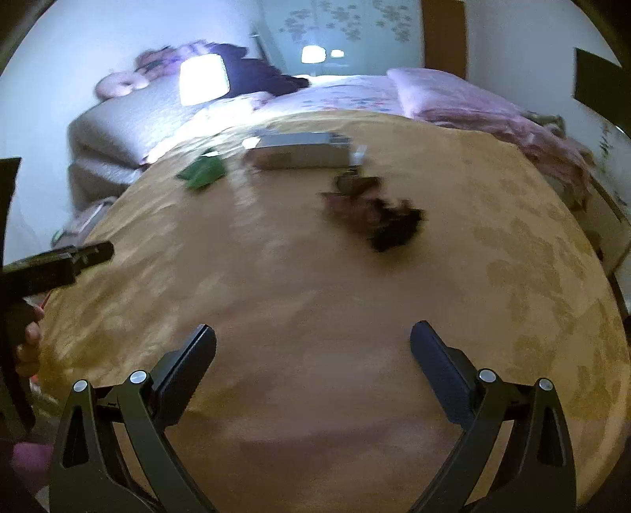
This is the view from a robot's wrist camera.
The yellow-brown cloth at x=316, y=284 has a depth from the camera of 13.8 cm.
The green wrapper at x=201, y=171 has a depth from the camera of 22.5 cm.
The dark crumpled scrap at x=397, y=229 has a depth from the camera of 12.4 cm.
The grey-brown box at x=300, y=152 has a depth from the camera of 21.2 cm.
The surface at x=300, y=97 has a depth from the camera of 113.6 cm.
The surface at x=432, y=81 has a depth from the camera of 83.5 cm.
